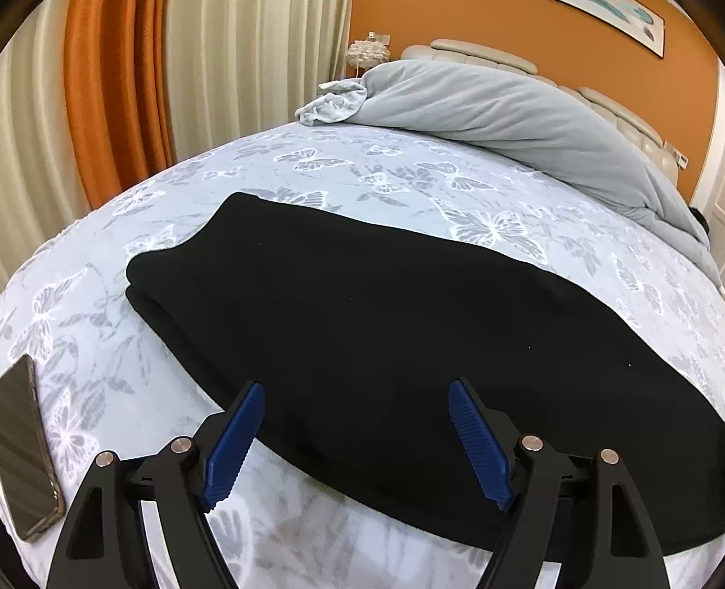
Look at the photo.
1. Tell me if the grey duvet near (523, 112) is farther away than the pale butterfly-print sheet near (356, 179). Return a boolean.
true
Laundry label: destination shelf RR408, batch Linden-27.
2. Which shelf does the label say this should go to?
The label says it should go to shelf RR408.
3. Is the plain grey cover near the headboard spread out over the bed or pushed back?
It is pushed back and bunched up near the headboard.
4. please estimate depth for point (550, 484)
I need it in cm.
5.2
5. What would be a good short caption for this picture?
Black garment on a butterfly-print bed
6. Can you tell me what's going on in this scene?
A two-fingered gripper is pointing at a black garment lying on a pale bed with a butterfly print. A grey cover is bunched up by the headboard, and a phone-like dark object lies at the left. Behind the bed are an orange wall and cream and orange curtains.
